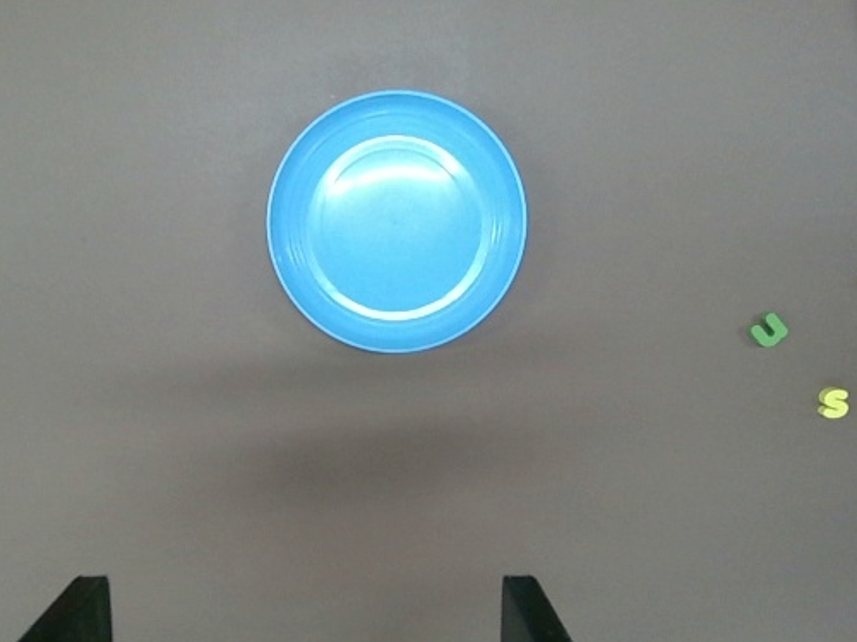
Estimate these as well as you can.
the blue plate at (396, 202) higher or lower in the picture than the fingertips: higher
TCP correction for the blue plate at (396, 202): 0.046 m to the right; 0.137 m up
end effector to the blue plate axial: 0.368 m
